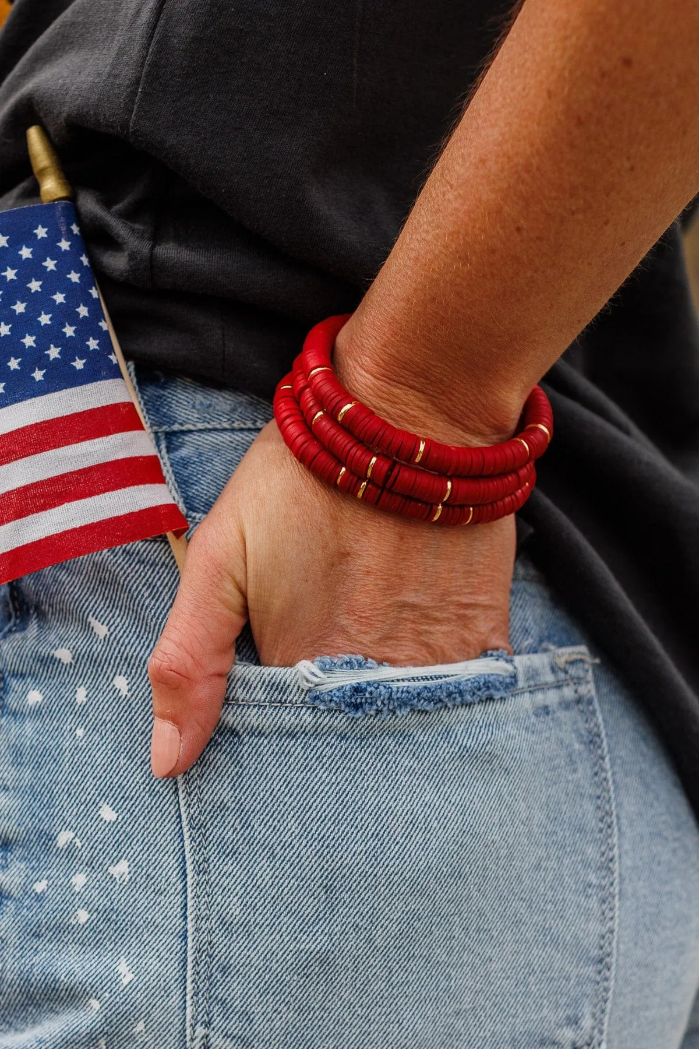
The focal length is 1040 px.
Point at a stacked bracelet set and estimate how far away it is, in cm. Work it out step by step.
Location: (401, 451)
Edge pixels: (275, 401), (528, 495)
Size in pixels = sqrt((528 - 275)^2 + (495 - 401)^2) = 270 px
True size: about 7.2 cm
Depth = focal length * true size / size in pixels = 1040 * 7.2 / 270 = 27.7 cm
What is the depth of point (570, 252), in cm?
25.2
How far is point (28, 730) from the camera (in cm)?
28.4
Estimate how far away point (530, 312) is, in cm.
26.3
